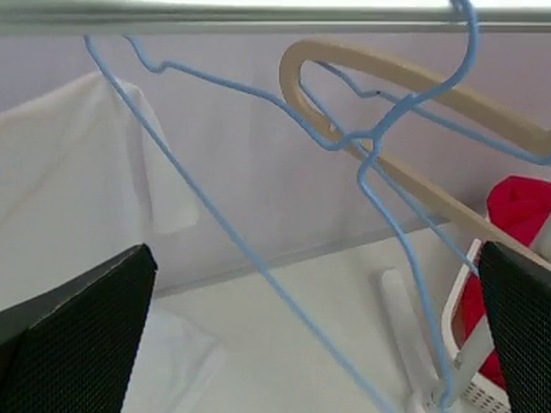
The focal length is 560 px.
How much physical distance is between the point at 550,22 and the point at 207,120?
367 mm

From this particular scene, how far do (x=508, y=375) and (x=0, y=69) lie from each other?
1.393 feet

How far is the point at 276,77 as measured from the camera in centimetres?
53.1

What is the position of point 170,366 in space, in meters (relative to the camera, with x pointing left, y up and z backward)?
(0.118, -0.181, -0.645)

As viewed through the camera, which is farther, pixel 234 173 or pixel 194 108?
pixel 234 173

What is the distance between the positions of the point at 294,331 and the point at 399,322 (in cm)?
13.1

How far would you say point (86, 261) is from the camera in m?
0.49

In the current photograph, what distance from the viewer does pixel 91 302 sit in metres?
0.11

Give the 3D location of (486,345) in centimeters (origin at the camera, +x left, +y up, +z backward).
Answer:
(-18.7, -12.3, -48.3)

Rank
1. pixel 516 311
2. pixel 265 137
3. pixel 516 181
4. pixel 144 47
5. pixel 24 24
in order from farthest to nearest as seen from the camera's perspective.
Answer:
pixel 516 181 → pixel 265 137 → pixel 144 47 → pixel 24 24 → pixel 516 311

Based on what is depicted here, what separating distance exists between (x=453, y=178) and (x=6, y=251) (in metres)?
0.59

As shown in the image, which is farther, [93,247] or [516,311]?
[93,247]

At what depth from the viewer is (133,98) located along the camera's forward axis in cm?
41.9

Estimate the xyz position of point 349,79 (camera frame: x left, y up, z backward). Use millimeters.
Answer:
(-76, 130, -560)

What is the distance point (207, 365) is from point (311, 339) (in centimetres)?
12.7

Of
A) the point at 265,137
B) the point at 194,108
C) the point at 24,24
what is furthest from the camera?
the point at 265,137

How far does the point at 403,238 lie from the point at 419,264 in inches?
1.66

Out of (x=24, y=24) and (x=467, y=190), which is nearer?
(x=24, y=24)

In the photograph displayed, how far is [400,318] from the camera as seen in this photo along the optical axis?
69.0 centimetres

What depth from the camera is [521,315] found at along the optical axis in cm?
11.7

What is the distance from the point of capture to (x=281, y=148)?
607 millimetres

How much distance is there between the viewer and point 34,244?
411 millimetres

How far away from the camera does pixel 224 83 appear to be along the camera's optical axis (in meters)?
0.51
